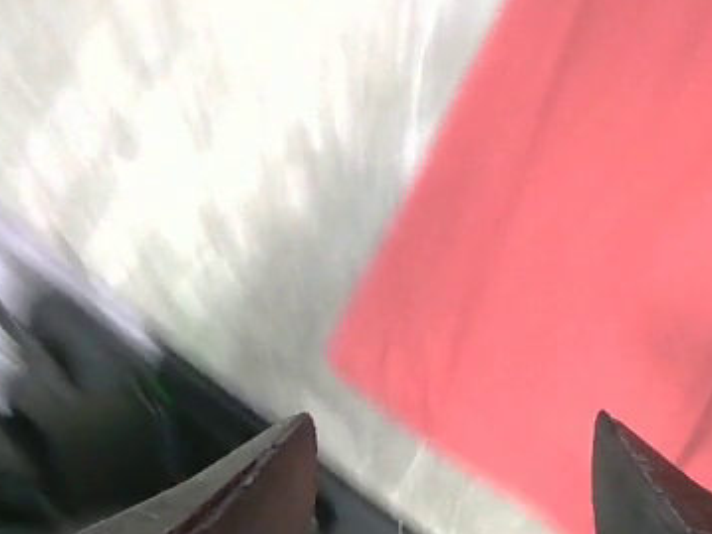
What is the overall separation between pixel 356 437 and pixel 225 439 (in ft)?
0.223

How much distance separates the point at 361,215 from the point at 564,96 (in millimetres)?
90

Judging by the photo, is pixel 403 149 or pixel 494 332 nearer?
pixel 494 332

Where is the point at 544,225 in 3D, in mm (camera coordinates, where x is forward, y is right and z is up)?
(262, 64, 14)

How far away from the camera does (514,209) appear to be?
269mm

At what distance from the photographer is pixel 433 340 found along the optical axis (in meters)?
0.289

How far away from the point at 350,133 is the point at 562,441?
141mm

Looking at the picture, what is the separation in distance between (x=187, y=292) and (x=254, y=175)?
64mm

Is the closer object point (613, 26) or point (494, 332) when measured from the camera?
point (613, 26)

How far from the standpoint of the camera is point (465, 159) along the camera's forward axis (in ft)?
0.918

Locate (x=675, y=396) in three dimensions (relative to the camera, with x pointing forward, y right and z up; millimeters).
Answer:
(236, 102, -41)

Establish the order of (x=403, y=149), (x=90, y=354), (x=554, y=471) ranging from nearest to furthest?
1. (x=554, y=471)
2. (x=403, y=149)
3. (x=90, y=354)

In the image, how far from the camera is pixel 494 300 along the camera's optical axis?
273 mm

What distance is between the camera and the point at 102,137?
39.0 cm

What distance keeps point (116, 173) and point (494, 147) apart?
7.64 inches

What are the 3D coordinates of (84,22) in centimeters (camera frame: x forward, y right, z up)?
(39.5, -12.4, 11.2)

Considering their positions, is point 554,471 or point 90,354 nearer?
point 554,471

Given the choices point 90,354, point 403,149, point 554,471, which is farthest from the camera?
point 90,354

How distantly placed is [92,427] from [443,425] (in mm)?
144

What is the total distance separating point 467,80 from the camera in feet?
0.916

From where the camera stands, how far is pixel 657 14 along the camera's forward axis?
240 millimetres

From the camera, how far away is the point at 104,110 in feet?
1.276

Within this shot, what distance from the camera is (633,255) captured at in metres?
0.244
